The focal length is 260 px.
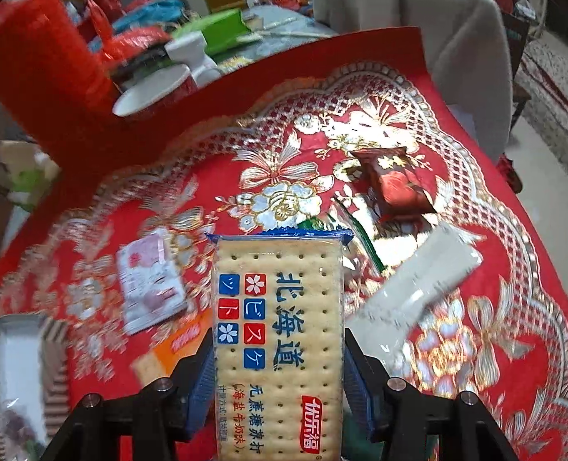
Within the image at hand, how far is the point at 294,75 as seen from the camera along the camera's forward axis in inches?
8.76

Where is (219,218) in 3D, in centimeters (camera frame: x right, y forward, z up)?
(-5.5, 21.5, 1.1)

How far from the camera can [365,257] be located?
179mm

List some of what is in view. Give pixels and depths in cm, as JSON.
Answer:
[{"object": "cracker pack", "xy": [279, 307], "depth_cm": 10.2}, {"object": "red packet", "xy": [396, 182], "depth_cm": 17.7}, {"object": "white-and-pink packet", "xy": [152, 282], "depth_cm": 17.6}, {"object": "long white packet", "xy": [410, 291], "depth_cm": 13.8}]

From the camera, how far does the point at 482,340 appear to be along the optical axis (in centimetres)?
13.4

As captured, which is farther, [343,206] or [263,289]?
[343,206]

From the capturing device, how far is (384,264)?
0.572 feet

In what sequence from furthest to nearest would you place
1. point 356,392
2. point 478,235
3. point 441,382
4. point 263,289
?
1. point 478,235
2. point 441,382
3. point 263,289
4. point 356,392

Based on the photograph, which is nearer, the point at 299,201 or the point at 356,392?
the point at 356,392

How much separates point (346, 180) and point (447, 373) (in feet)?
0.561

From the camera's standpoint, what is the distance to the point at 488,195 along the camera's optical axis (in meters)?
0.189

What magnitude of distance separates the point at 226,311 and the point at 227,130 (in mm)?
203

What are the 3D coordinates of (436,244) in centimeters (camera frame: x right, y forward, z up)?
(11.1, 16.5, -0.7)

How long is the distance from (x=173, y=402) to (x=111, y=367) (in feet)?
0.556

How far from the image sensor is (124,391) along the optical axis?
152 millimetres

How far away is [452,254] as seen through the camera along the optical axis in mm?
160

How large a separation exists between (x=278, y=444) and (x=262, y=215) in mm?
164

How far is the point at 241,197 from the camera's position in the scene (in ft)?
0.724
